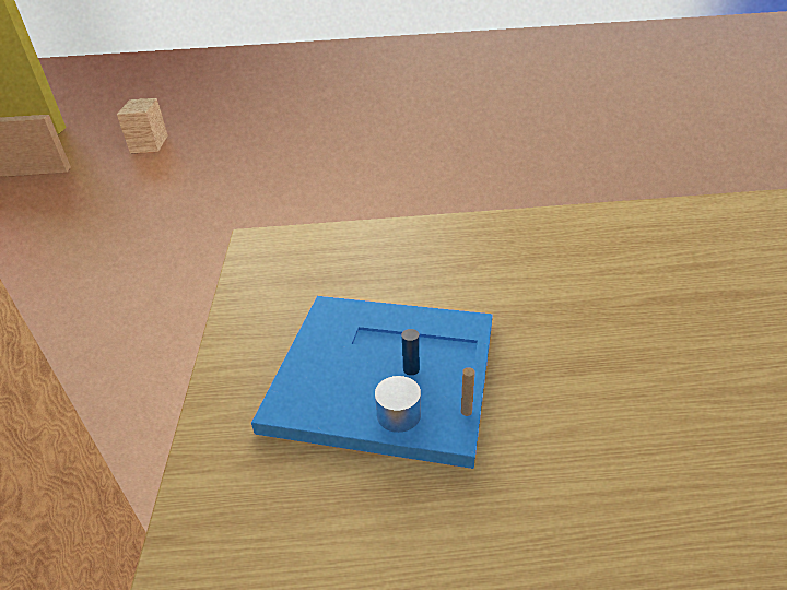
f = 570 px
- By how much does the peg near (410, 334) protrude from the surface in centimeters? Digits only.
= 4.2
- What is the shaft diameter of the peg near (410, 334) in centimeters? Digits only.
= 1.5
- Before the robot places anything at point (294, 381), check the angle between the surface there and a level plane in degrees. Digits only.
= 0
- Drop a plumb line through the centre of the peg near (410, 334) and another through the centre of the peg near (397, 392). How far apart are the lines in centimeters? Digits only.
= 5.3
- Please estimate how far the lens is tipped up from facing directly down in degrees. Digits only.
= 52
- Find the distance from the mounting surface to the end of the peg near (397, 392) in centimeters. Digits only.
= 2.7
